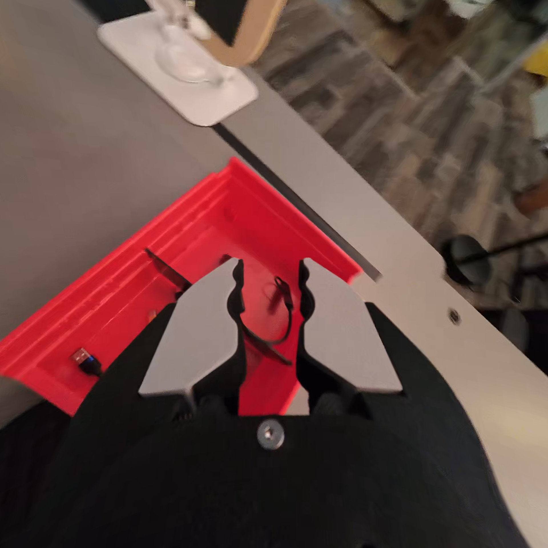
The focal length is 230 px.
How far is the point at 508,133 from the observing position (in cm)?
250.7

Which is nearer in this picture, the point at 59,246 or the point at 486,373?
the point at 59,246

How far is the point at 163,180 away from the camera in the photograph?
0.341 metres

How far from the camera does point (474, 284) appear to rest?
4.990 feet

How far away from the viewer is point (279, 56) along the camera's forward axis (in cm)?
160.9

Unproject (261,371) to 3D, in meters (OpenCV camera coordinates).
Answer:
(-0.017, 0.128, 0.304)

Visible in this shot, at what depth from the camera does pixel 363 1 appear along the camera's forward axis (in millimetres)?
2226

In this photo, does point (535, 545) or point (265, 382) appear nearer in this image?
point (265, 382)

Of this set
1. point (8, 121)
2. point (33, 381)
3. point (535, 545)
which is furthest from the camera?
point (535, 545)

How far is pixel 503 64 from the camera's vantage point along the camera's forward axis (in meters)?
3.013

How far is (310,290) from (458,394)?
546mm

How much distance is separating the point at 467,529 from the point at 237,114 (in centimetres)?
51.9

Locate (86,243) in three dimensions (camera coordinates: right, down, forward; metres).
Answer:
(-0.235, -0.038, 0.287)

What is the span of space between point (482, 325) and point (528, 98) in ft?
14.680

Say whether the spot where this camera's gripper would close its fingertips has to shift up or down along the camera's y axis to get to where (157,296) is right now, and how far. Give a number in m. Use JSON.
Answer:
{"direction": "down", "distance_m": 0.036}

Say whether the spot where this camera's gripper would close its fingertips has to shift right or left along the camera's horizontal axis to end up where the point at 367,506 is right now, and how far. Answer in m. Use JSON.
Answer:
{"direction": "right", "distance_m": 0.018}

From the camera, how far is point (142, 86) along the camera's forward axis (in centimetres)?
37.0

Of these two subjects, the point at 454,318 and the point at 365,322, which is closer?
the point at 365,322

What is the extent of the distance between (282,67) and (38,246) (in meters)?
1.948

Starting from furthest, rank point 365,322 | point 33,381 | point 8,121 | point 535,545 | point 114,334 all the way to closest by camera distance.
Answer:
point 535,545 → point 8,121 → point 114,334 → point 33,381 → point 365,322

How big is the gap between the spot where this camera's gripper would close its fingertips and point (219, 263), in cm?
20.5

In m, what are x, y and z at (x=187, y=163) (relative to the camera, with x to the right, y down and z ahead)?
(-0.136, -0.173, 0.361)

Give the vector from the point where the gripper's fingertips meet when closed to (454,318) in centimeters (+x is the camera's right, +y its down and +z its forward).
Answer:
(40.3, 10.5, 36.5)

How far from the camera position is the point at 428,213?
1.680 meters

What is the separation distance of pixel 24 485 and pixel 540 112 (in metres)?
4.913

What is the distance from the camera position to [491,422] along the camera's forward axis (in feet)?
1.519

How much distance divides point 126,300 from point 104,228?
0.339 ft
